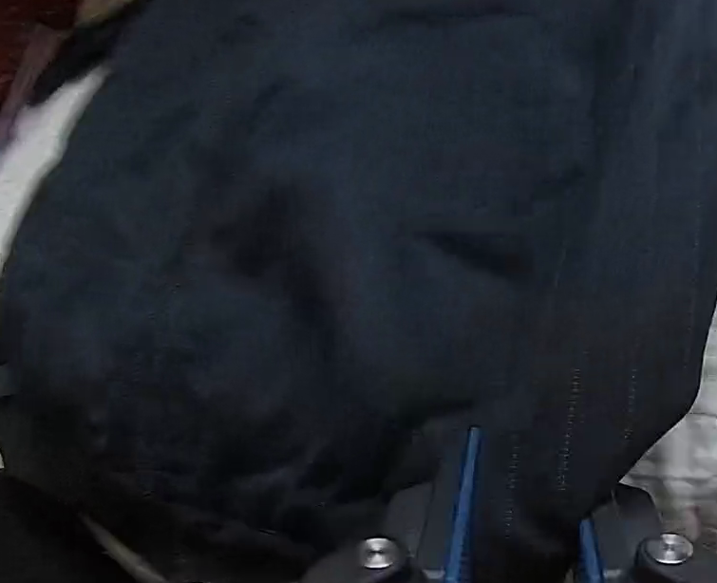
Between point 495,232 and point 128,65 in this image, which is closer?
point 495,232

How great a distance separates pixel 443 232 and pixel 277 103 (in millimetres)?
119

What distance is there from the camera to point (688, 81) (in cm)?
13.6

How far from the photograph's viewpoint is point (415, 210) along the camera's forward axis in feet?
0.565

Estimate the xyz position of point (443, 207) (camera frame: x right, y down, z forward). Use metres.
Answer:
(0.024, -0.024, 0.167)

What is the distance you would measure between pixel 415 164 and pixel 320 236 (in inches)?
1.48

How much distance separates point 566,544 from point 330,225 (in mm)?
121

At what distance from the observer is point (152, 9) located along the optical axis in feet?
1.425

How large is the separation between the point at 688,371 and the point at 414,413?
0.069 meters

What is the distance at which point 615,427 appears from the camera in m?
0.101

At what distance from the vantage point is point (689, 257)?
111mm

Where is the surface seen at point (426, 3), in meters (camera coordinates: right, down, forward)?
(0.024, -0.121, 0.226)

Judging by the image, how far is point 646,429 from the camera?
0.100m

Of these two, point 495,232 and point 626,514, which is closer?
point 626,514

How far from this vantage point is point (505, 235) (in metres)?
0.154

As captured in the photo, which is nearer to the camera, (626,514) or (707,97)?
(626,514)

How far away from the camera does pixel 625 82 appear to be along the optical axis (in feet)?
0.494

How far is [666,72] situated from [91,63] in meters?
0.554

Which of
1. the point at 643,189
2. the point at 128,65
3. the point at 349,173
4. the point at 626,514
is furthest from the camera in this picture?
the point at 128,65

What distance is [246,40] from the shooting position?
30.1 centimetres

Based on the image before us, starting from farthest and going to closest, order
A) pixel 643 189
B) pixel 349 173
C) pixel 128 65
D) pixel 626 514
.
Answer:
1. pixel 128 65
2. pixel 349 173
3. pixel 643 189
4. pixel 626 514

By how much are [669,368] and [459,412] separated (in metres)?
0.055

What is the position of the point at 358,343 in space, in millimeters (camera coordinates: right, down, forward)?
(0, 14, 160)
